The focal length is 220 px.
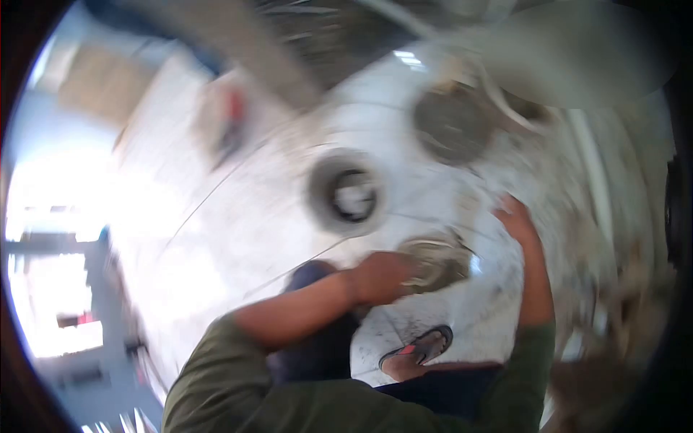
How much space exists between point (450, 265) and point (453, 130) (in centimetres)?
41.5

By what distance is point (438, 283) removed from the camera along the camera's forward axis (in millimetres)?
629

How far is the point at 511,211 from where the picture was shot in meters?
0.38

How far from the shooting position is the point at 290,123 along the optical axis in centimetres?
80.3

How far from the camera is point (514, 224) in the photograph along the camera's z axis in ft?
1.18

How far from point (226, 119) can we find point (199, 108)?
0.686 ft

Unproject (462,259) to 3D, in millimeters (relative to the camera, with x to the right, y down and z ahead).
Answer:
(379, 151, 618)

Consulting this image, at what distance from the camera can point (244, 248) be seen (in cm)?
83.7

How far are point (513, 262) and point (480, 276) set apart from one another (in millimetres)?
132

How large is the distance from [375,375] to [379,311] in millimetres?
300

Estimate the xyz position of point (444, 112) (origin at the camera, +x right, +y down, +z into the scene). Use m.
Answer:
(0.296, -0.288, 0.551)

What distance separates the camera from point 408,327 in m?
0.65

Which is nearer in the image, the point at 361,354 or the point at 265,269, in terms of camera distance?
the point at 361,354

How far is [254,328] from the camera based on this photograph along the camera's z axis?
0.28m

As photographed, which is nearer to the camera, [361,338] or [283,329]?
[283,329]

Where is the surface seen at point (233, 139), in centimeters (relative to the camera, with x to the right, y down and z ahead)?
(-46.7, -30.7, 82.7)

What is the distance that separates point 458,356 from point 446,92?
0.88 meters

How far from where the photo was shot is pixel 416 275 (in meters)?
0.65

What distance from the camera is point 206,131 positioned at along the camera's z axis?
0.84 m

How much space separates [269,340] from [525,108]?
0.78m
